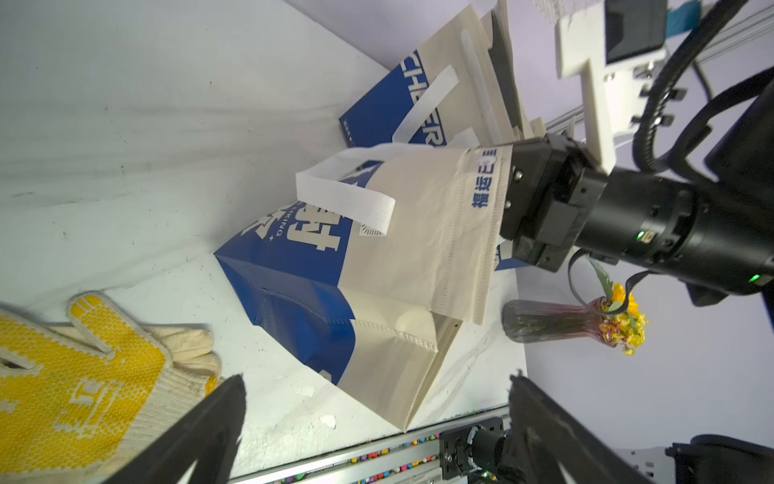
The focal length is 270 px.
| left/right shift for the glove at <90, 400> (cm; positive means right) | -28 |
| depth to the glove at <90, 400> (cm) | 26 |
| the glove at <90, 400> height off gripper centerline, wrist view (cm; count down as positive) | 16 |
